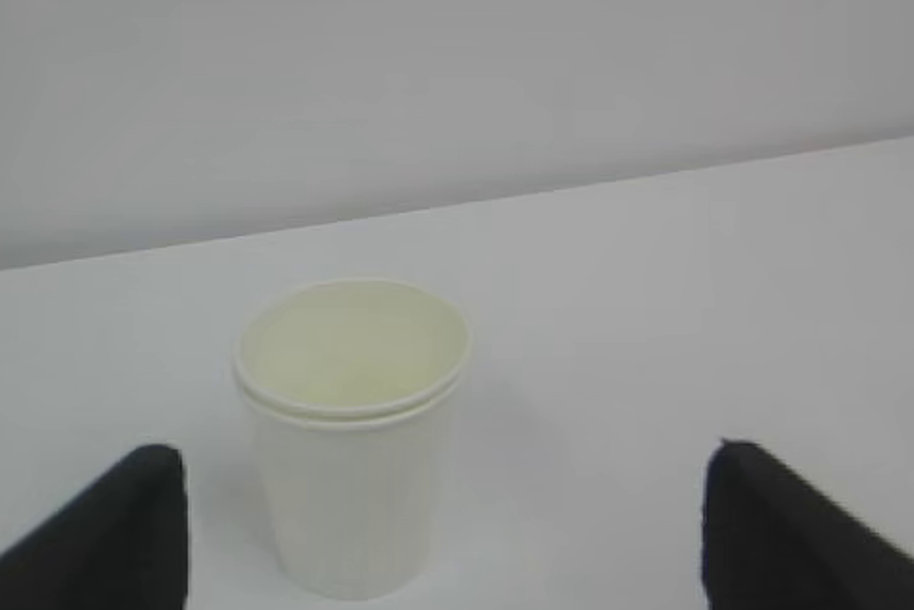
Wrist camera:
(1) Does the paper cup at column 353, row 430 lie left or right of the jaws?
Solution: Left.
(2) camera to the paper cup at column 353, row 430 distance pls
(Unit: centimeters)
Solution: 26.5 cm.
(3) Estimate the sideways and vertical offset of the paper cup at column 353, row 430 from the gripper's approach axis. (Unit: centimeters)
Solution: 2.4 cm to the left, 6.6 cm down.
